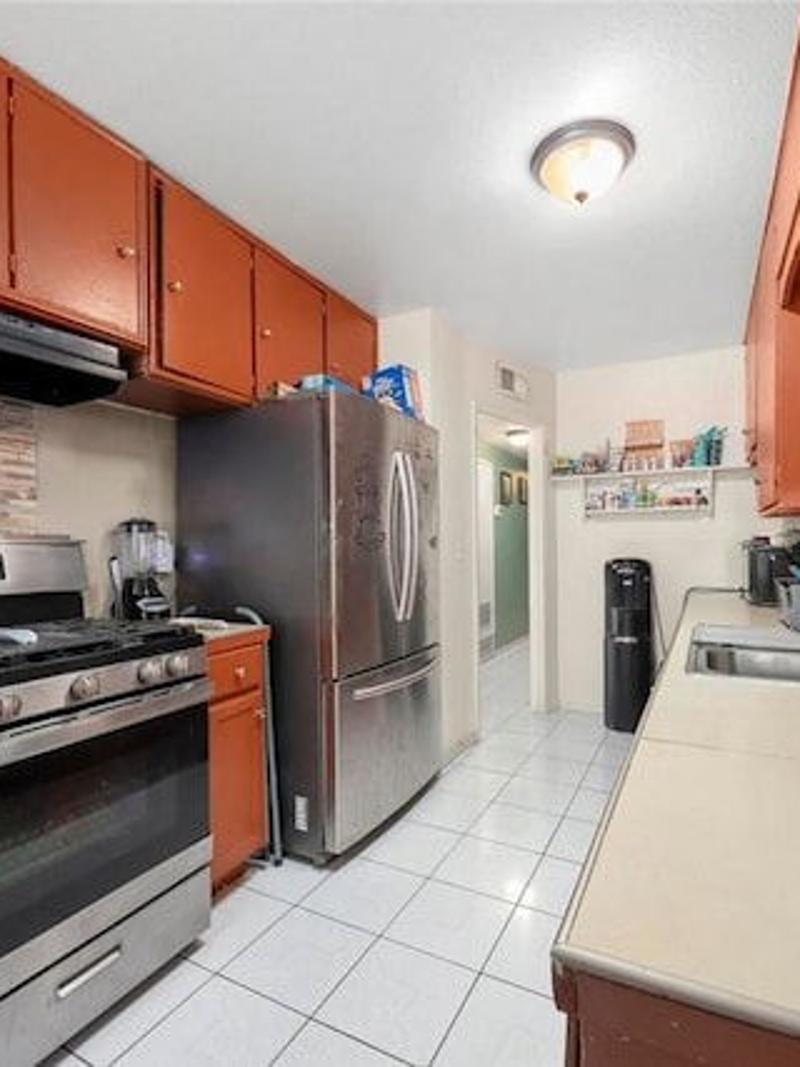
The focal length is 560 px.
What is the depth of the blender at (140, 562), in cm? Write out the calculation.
Edges: (140, 518), (140, 619)
Physical size ≈ 37.2 cm
Size in the image = 619 - 518 = 101 px
Depth = focal length * physical size / size in the image = 560 * 37.2 / 101 = 206.3 cm
